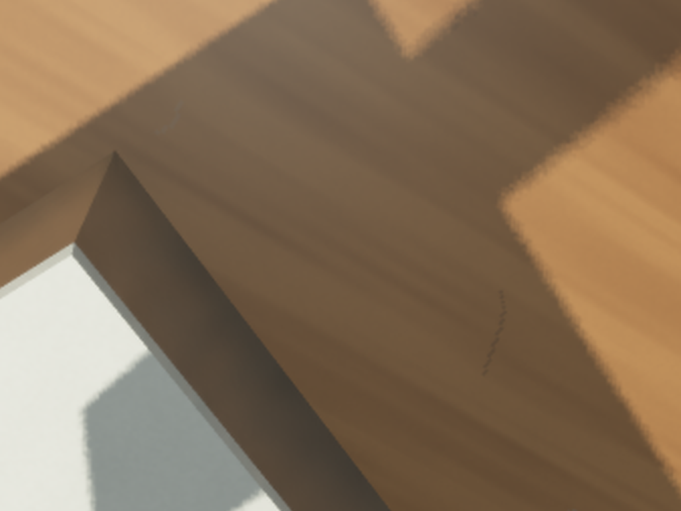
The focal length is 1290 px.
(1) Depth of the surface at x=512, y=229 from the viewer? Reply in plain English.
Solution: The surface at x=512, y=229 has a depth from the camera of 0.17 m.
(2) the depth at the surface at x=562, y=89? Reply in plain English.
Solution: The camera sees the surface at x=562, y=89 at a depth of 0.16 m.
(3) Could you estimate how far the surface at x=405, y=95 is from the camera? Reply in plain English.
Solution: In camera coordinates, the surface at x=405, y=95 has a depth of 0.16 m.
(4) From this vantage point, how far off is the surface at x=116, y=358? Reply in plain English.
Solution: Relative to the camera, the surface at x=116, y=358 sits at a depth of 0.14 m.
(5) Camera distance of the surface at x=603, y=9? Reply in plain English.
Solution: The surface at x=603, y=9 lies at roughly 0.15 m from the camera.
